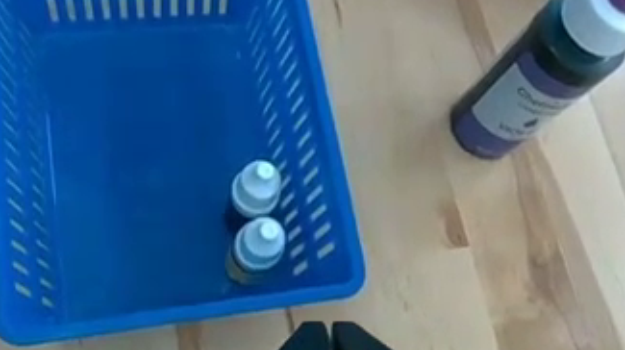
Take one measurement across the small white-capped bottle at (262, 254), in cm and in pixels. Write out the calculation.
Actual span: about 1.7 cm
Edges: (235, 240), (278, 262)
Apparent span = sqrt((278 - 235)^2 + (262 - 240)^2) = 48 px
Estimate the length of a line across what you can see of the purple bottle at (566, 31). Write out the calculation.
Actual span: about 3.3 cm
Edges: (543, 8), (608, 73)
Apparent span = sqrt((608 - 543)^2 + (73 - 8)^2) = 92 px
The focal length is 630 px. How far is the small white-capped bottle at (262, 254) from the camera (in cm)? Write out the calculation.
Distance = focal length * actual span / apparent span = 630 * 1.7 / 48 = 22.3 cm
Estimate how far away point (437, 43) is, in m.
0.302
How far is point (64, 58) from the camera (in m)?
0.262
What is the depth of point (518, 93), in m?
0.242
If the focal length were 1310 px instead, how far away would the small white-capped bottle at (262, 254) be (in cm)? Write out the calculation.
Distance = focal length * actual span / apparent span = 1310 * 1.7 / 48 = 46.4 cm
